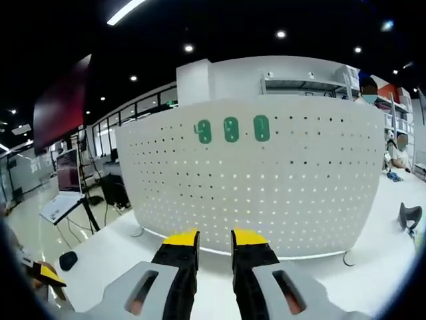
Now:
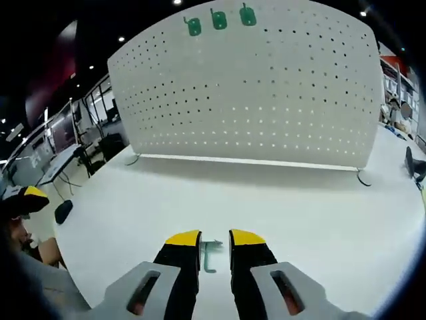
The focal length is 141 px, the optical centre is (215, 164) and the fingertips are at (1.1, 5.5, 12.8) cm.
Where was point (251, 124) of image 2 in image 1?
[251, 214]
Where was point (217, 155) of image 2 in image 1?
[217, 247]
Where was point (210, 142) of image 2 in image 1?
[209, 225]
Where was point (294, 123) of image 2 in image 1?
[293, 213]
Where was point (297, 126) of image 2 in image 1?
[295, 215]
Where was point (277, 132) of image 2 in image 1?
[276, 221]
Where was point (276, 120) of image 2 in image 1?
[276, 212]
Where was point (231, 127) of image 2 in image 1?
[232, 215]
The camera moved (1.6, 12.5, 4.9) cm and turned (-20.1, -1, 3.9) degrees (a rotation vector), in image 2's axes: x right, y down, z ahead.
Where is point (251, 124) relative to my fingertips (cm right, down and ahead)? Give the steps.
Match in image 1: (251, 214)
Lens distortion: too large to triangulate
Depth ≈ 26.4 cm
Right of the camera ≈ 7.1 cm
Down from the camera ≈ -8.0 cm
Offset = (right, down, depth) − fingertips = (7.1, -8.0, 26.4) − (1.1, 5.5, 12.8) = (6.0, -13.5, 13.6) cm
Between the fingers? no
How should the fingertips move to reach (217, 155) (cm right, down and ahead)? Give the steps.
Match in image 1: (217, 247)
Lens distortion: too large to triangulate
Depth ≈ 33.6 cm
Right of the camera = (x − centre x) × depth / focal length = (217 − 215) × 33.6 / 141 = 0.5 cm
Down from the camera = (y − centre y) × depth / focal length = (155 − 164) × 33.6 / 141 = -2.1 cm
Offset = (right, down, depth) − fingertips = (0.5, -2.1, 33.6) − (1.1, 5.5, 12.8) = (-0.6, -7.6, 20.8) cm
Between the fingers? no
